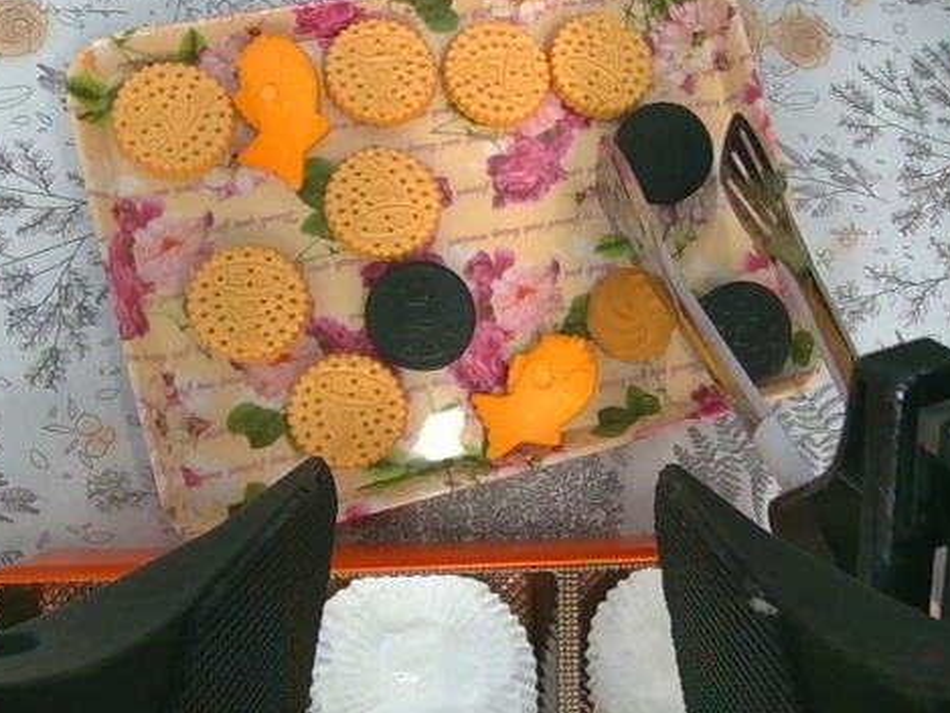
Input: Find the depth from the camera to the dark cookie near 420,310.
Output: Its depth is about 36.1 cm.
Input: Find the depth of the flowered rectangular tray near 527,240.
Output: Its depth is about 38.8 cm.
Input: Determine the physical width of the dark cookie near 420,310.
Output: I'd say 4.5 cm.
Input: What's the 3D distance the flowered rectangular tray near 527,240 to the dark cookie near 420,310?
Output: About 6.2 cm apart.
